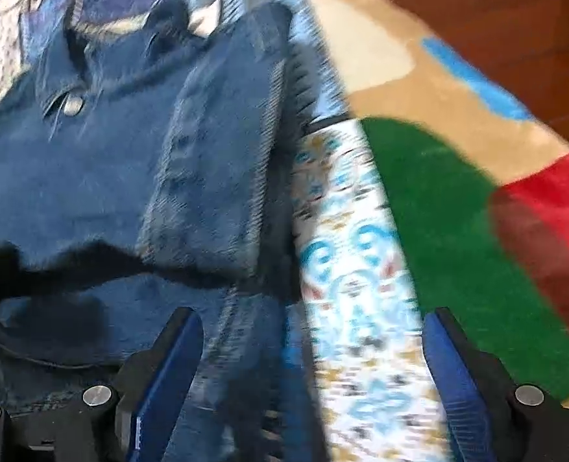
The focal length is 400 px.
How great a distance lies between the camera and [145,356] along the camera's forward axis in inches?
3.49

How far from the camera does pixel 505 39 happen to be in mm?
961

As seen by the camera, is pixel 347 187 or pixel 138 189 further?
pixel 138 189

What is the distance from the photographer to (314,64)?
0.823 ft

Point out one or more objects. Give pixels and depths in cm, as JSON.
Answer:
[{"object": "metal button", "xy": [72, 104], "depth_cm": 33.2}, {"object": "bed", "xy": [451, 150], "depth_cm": 19.6}, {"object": "patchwork blanket", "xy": [459, 242], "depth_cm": 16.4}]

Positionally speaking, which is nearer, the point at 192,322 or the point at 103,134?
the point at 192,322

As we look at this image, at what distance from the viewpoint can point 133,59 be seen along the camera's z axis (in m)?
0.335

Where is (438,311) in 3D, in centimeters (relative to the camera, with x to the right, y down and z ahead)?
(4.2, 2.3, 10.4)

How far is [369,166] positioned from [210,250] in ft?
0.288

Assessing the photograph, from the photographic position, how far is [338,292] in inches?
6.72

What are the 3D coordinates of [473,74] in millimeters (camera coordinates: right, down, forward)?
(138, -115, 256)

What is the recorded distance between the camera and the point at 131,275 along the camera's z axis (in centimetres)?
19.1

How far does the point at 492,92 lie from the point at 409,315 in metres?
0.188

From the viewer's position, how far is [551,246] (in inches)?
5.98

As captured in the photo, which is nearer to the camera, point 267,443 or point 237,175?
point 267,443

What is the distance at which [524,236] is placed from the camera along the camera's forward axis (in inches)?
6.16

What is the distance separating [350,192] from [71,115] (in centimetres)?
28.4

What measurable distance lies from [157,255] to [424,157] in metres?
0.138
